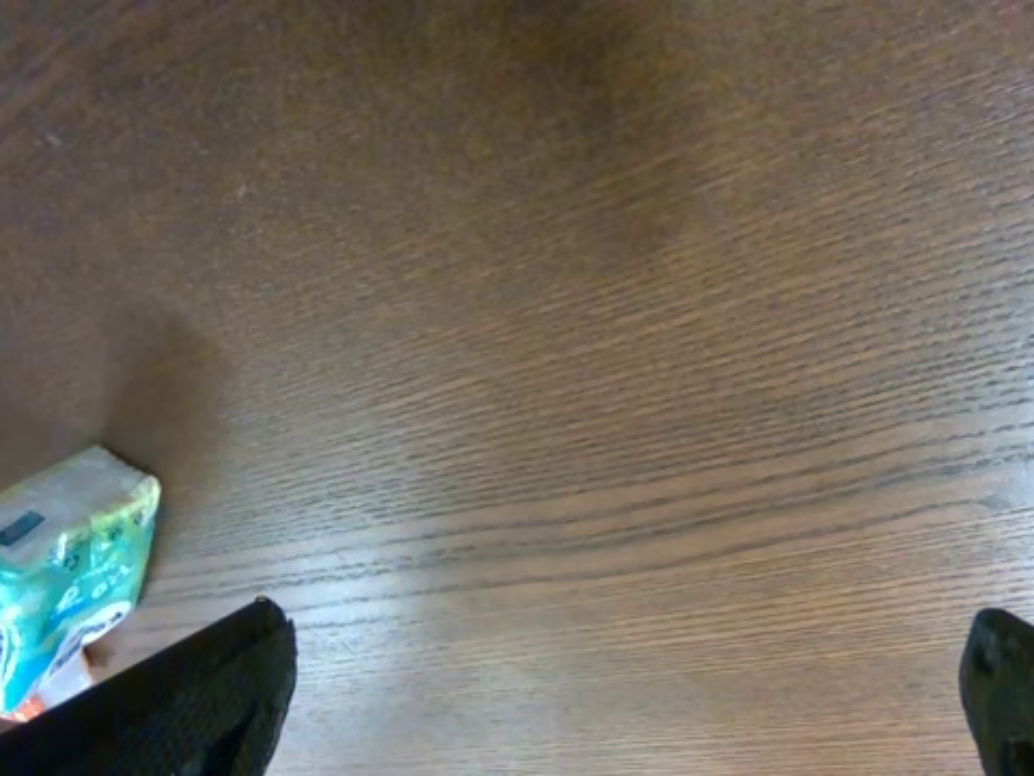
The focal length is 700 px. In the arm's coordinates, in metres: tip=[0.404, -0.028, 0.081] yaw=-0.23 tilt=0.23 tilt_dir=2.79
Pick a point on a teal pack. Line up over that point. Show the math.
Teal pack: pixel (44, 552)
Spot straight below the gripper: (706, 391)
Offset right in the picture: about -0.186 m
Offset up in the picture: about -0.057 m
Picture right, in the arm's axes = (cos(yaw), sin(yaw)) = (cos(-0.23), sin(-0.23)) = (0.974, -0.228)
Picture up, in the arm's axes = (-sin(yaw), cos(yaw)) = (0.228, 0.974)
Move = offset right * picture right + offset up * picture up = -0.186 * (0.974, -0.228) + (-0.057) * (0.228, 0.974) = (-0.194, -0.013) m
New position = tip + move = (0.404, -0.028) + (-0.194, -0.013) = (0.210, -0.041) m
Distance to move = sqrt((-0.194)^2 + (-0.013)^2) = 0.194 m
Lined up already (within 0.02 m)? 0.194 >= 0.02, so no
